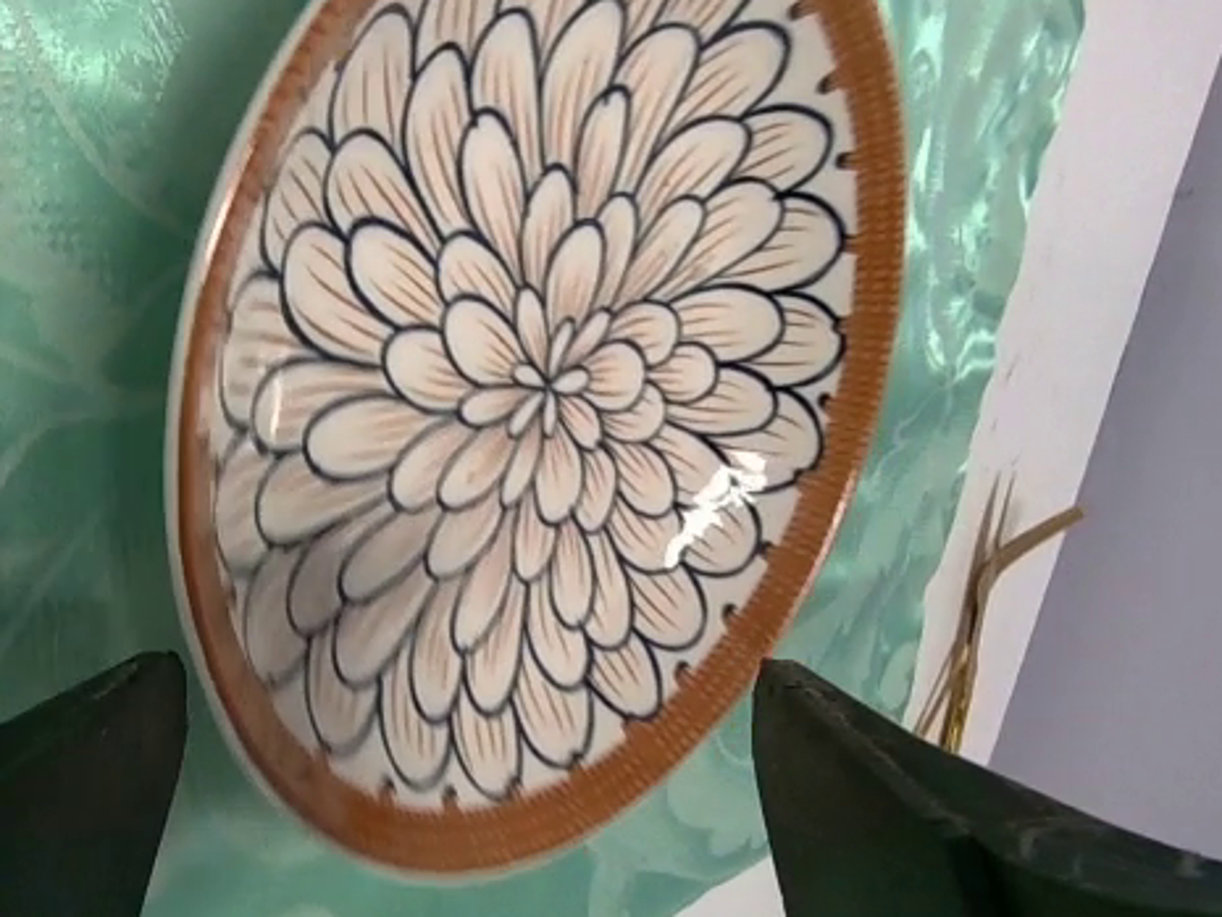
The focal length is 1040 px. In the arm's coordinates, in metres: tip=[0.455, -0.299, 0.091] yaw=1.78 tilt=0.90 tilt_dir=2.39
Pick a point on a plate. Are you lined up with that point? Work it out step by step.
Plate: at (540, 311)
Spot straight below the gripper: (272, 582)
Gap right in the image ≈ 0.072 m
Gap up in the image ≈ 0.037 m
Image right, in the arm's axes = (cos(yaw), sin(yaw)) = (cos(1.78), sin(1.78)) = (-0.208, 0.978)
Image up, in the arm's axes = (-sin(yaw), cos(yaw)) = (-0.978, -0.208)
Move = gap right × image right + gap up × image up = 0.072 × (-0.208, 0.978) + 0.037 × (-0.978, -0.208) = (-0.051, 0.063) m
New position = tip + move = (0.455, -0.299) + (-0.051, 0.063) = (0.404, -0.236) m
Distance to move = √((-0.051)² + 0.063²) = 0.081 m
Lined up (within 0.02 m)? 0.081 ≥ 0.02, so no
